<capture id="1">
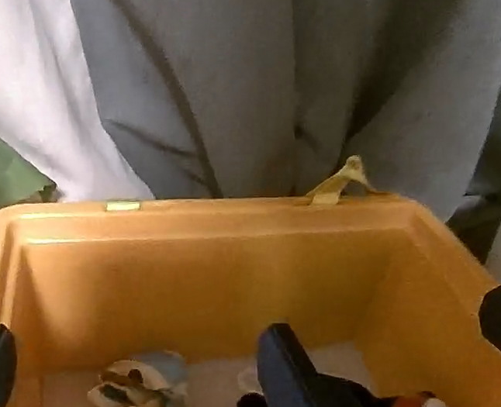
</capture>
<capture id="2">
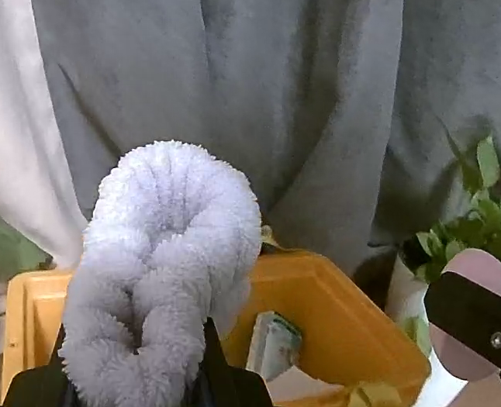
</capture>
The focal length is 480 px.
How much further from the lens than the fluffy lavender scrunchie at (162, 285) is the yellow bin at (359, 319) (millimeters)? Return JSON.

{"estimate_mm": 284}

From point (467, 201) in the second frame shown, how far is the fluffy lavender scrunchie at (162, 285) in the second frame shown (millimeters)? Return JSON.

{"estimate_mm": 420}

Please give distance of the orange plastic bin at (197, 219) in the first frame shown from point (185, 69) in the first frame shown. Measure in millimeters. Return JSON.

{"estimate_mm": 101}

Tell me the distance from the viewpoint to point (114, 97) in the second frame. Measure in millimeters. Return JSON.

{"estimate_mm": 393}

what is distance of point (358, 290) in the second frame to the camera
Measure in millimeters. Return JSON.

{"estimate_mm": 409}

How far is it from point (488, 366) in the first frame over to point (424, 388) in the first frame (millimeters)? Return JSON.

{"estimate_mm": 64}

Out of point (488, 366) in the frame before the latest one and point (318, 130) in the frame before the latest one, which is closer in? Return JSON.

{"estimate": "point (488, 366) in the frame before the latest one"}

